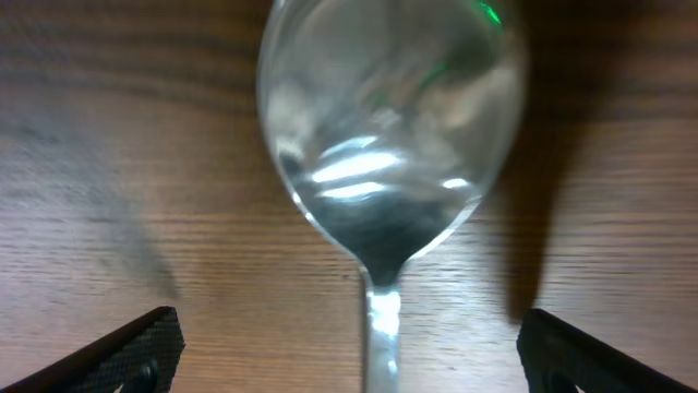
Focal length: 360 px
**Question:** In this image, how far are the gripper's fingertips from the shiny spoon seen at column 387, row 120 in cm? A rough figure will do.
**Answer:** Approx. 6 centimetres

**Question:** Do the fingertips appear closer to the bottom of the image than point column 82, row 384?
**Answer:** No

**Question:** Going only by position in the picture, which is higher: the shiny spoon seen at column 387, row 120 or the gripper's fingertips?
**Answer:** The shiny spoon seen at column 387, row 120

